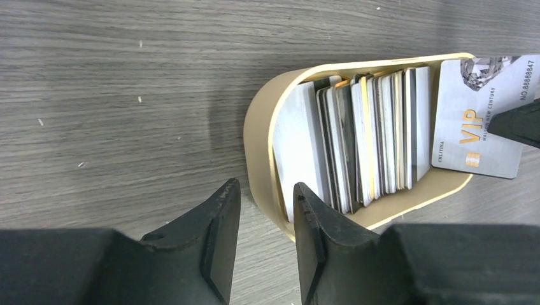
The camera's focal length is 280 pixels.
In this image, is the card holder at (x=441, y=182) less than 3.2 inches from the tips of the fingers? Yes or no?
No
